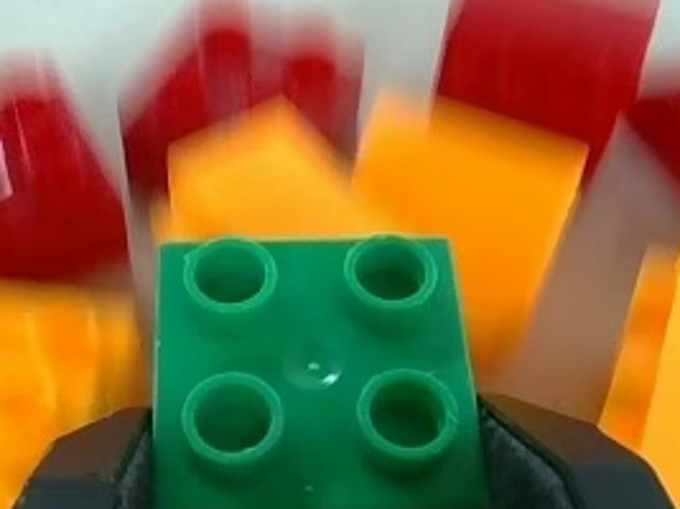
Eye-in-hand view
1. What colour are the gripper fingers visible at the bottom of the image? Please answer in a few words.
Black or dark grey
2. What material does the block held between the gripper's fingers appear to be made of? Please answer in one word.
Plastic
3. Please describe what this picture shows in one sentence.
A dark gripper holds a green toy brick with four hollow round studs above several blurred red and yellow-orange blocks on a pale surface.
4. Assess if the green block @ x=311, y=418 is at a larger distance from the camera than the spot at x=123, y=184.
No
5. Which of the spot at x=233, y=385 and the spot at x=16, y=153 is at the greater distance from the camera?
spot at x=16, y=153
